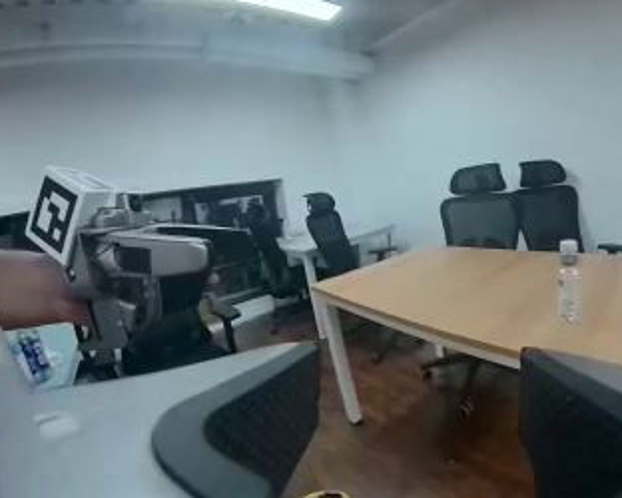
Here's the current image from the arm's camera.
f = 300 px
Question: Estimate depth: the point at (481, 24). In meters, please. Use a full sentence.
Answer: The point at (481, 24) has a depth from the camera of 1.41 meters.

Question: depth of the point at (192, 162)
In meters, please. Use a full sentence.
Answer: The estimated depth of the point at (192, 162) from the camera is 2.53 meters.

Question: farther from camera: the point at (459, 162) or the point at (262, 341)? Use a full sentence.
Answer: Given the point at (459, 162) and the point at (262, 341), the farther one from the lens is the point at (262, 341).

Question: Say the depth of the point at (389, 337). In meters, please. Answer in a sentence.
Answer: The distance between the camera and the point at (389, 337) comes out to 1.87 meters.

Question: Between the point at (214, 325) and the point at (327, 222), which is nearer the lens? Use a full sentence.
Answer: In the comparison between the point at (327, 222) and the point at (214, 325), the closer to the camera is the point at (327, 222).

Question: The point at (327, 222) is how far from the point at (214, 325)? In meters, please. Use a full sentence.
Answer: The actual distance between the point at (214, 325) and the point at (327, 222) is close to 1.41 meters.

Question: Determine the distance from the point at (481, 24) to the point at (459, 162). In meters, please. Use a full sentence.
Answer: The direct distance between the point at (481, 24) and the point at (459, 162) works out to 0.96 meters.

